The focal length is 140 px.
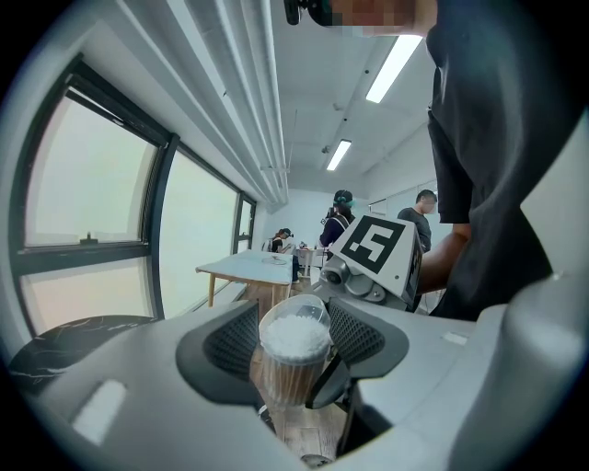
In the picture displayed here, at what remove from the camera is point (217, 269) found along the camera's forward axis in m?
1.076

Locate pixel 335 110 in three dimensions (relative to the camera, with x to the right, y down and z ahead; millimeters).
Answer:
(712, -2082, 1881)

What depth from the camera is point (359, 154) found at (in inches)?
127.73

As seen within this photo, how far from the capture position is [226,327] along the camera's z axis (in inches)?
2.67

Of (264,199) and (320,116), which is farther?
(264,199)

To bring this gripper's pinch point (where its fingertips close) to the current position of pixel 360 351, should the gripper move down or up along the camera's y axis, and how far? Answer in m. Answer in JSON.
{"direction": "down", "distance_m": 0.022}

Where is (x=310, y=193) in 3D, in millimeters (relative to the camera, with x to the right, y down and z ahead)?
(510, -1171, 4148)

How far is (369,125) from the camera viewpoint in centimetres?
219.3

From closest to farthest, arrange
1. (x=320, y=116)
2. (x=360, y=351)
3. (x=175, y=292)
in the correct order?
(x=360, y=351), (x=175, y=292), (x=320, y=116)

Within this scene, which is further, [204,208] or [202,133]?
[204,208]

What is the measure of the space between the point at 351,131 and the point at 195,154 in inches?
115.82

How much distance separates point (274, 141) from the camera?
48.43 inches

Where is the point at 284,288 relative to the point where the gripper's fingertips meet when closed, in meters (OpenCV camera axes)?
(-0.084, 0.421, 0.996)

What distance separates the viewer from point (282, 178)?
233.4 centimetres

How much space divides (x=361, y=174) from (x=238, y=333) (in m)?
5.227

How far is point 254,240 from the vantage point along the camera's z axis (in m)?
3.373

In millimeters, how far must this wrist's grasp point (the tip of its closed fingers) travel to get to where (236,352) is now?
67

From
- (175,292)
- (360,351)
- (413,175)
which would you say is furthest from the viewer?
(413,175)

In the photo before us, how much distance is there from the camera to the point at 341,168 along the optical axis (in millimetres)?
4145

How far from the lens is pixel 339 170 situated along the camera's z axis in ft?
13.830

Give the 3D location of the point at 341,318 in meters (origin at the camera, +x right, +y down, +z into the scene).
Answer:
(0.035, 0.063, 0.088)

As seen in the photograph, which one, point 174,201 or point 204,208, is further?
point 204,208

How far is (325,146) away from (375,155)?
60.98 inches

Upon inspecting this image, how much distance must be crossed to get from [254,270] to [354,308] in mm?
1239

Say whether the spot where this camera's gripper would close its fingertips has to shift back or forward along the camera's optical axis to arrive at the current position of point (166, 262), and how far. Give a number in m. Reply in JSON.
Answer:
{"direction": "forward", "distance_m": 0.825}

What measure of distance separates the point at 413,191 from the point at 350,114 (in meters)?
2.055

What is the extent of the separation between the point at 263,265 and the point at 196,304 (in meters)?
0.996
